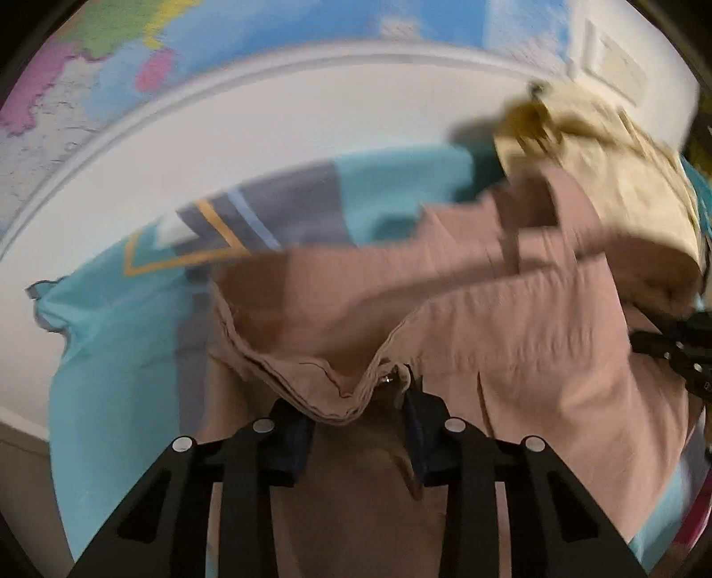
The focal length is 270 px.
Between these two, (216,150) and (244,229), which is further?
(244,229)

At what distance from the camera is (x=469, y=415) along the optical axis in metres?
0.112

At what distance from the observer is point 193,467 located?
59mm

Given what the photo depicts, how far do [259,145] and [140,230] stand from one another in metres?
0.141

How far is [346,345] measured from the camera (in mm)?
135

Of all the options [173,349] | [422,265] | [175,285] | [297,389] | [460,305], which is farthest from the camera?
[175,285]

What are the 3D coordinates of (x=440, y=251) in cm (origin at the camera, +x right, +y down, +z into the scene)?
(5.4, -3.7, 16.9)

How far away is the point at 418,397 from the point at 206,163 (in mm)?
232

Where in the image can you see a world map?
(267,26)

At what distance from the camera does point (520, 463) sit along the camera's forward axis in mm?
61

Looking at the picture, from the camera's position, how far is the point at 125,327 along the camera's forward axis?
0.205 meters

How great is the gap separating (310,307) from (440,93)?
230 mm

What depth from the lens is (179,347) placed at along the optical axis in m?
0.191

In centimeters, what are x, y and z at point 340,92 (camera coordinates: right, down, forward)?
(-1.3, -17.6, 17.2)

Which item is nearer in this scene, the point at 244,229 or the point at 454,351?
the point at 454,351

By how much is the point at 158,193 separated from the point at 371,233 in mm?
203

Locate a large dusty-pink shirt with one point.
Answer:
(512,333)

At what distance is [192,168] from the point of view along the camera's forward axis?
0.180 metres

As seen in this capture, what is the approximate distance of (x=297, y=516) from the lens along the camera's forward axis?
0.091m
